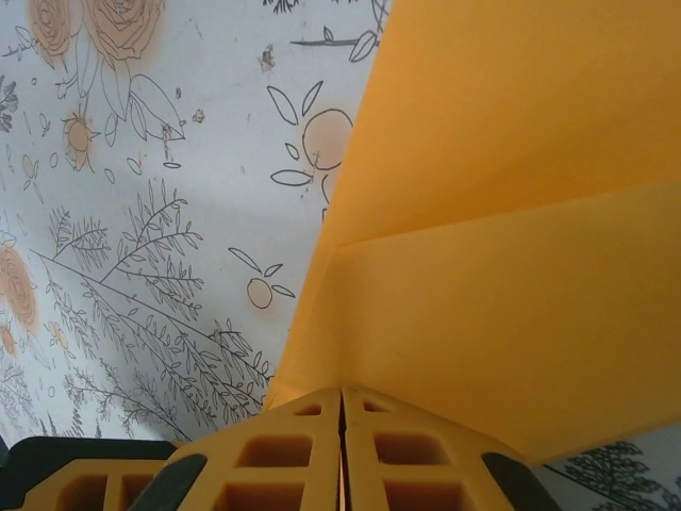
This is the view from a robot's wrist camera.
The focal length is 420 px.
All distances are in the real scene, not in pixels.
Prompt: Measure how far the point at (341, 424) and the point at (644, 343) are from each other. Answer in a sentence.
Response: The distance separating the point at (341, 424) and the point at (644, 343) is roughly 49 mm.

Prompt: Measure how far the paper @ (500, 266) and the point at (627, 93) are from each other. Answer in a sentence.
Response: The distance separating the paper @ (500, 266) and the point at (627, 93) is roughly 27 mm.

Prompt: Measure how far the point at (381, 104) and the point at (512, 202) are from each other. Answer in a sentence.
Response: The distance separating the point at (381, 104) and the point at (512, 202) is roughly 28 mm.

Prompt: Measure how far the point at (502, 277) and the point at (514, 410) are from each other. Answer in a sentence.
Response: The distance separating the point at (502, 277) and the point at (514, 410) is roughly 22 mm.

